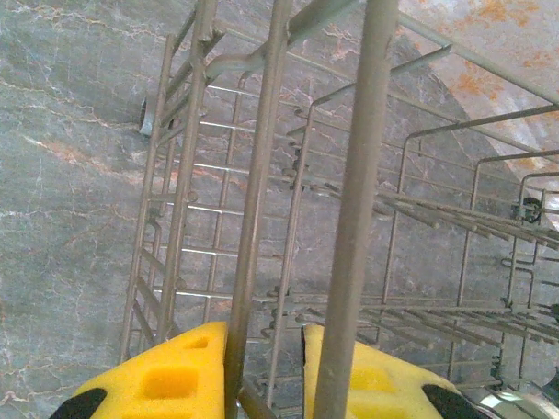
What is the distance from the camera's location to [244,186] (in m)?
0.306

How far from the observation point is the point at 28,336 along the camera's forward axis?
23.3 centimetres

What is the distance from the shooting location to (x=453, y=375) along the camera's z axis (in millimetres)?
441

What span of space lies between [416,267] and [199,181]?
0.864 ft

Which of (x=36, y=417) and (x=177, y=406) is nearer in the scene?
(x=177, y=406)

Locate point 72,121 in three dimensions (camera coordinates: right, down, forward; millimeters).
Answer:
(-142, -60, 244)

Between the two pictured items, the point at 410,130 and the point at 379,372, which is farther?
the point at 410,130

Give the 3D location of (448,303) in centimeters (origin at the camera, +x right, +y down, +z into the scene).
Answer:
(20.3, 11.4, 43.6)

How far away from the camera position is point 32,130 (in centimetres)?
23.3

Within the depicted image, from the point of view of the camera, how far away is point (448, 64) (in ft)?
1.333

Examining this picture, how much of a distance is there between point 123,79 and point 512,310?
532mm

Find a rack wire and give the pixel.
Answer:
(250,267)

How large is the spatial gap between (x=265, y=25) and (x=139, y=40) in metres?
0.110

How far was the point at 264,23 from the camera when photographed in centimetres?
31.3

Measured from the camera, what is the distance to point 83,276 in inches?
9.76

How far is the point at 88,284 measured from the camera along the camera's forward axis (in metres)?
0.250

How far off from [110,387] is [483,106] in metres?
0.484

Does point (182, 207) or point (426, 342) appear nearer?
point (182, 207)
